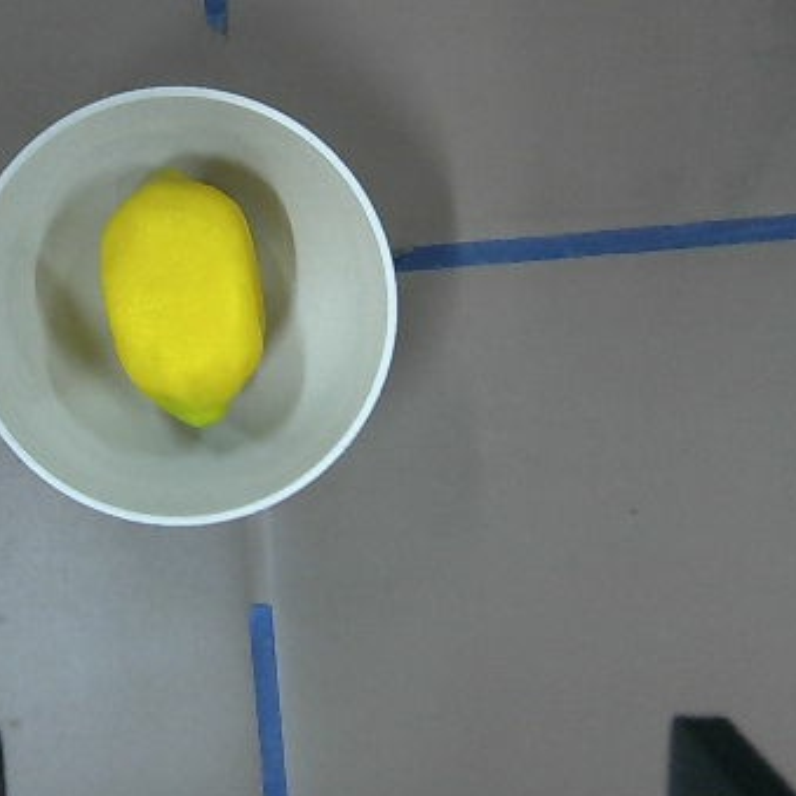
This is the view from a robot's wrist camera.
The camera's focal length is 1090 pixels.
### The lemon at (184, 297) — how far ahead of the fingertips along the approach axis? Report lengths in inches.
9.6 in

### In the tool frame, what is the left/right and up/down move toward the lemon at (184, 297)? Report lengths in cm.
left: 3.6 cm; up: 5.2 cm

